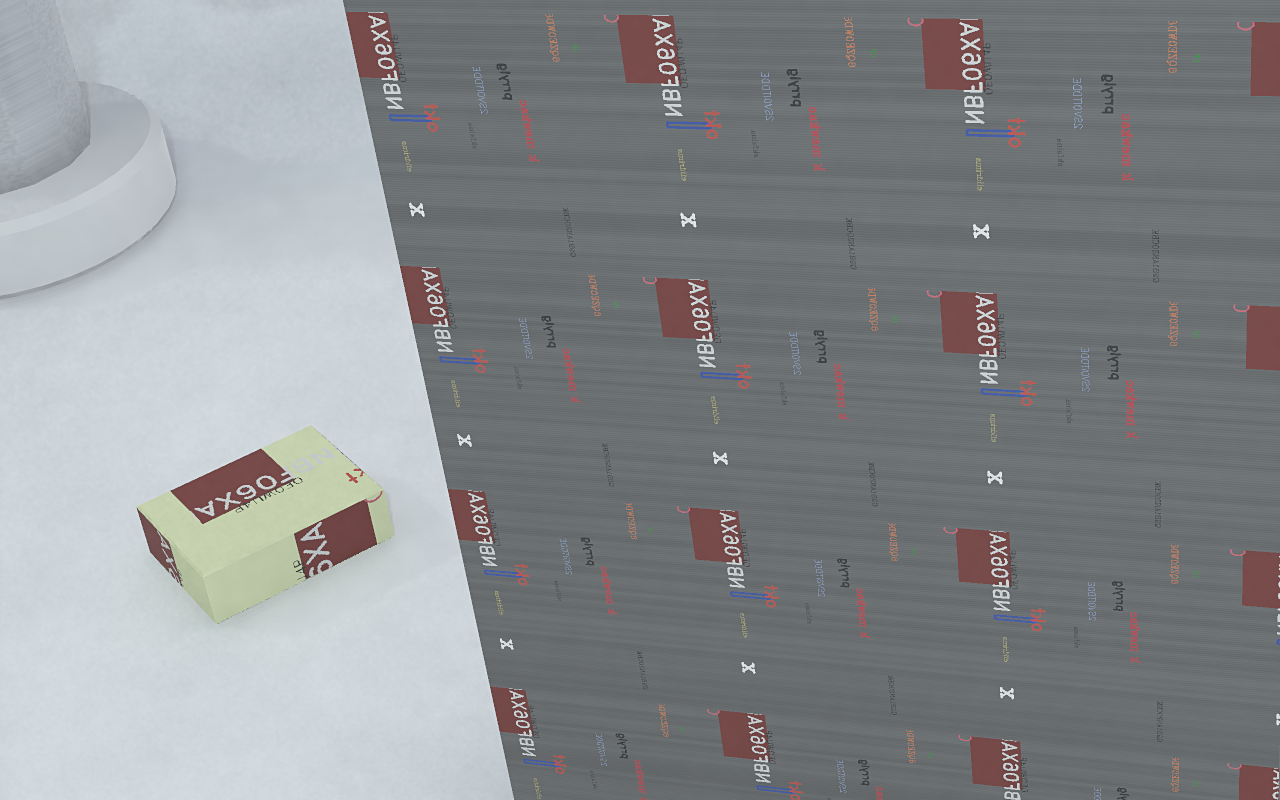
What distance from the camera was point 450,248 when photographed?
0.576 metres

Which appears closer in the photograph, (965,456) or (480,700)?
(965,456)

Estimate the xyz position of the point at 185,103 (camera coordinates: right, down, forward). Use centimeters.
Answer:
(-21.7, -14.1, 114.1)

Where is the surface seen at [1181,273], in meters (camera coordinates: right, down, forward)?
(0.118, -0.028, 0.522)

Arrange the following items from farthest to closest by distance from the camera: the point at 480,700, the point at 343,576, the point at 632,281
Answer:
the point at 343,576 → the point at 480,700 → the point at 632,281

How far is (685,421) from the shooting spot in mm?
585

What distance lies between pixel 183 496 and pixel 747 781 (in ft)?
0.882

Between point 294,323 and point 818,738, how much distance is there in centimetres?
39.3

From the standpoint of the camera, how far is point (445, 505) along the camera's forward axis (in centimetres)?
84.3

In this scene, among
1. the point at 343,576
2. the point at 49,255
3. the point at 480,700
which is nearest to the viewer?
the point at 480,700

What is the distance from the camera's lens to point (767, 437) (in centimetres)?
58.1

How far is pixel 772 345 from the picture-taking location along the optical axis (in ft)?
1.853

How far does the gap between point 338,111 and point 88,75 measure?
15.1cm

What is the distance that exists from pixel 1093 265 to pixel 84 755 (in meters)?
0.385

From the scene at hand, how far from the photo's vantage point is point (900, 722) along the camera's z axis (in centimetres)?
62.2

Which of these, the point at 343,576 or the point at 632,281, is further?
the point at 343,576

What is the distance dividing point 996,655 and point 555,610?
0.117 metres

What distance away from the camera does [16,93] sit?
0.992 metres

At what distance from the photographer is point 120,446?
901 millimetres

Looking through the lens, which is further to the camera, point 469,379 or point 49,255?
point 49,255

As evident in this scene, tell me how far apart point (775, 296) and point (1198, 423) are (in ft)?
0.330

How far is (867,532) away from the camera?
1.932 ft

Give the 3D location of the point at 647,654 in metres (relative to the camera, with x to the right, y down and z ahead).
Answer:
(0.002, 0.067, 0.634)
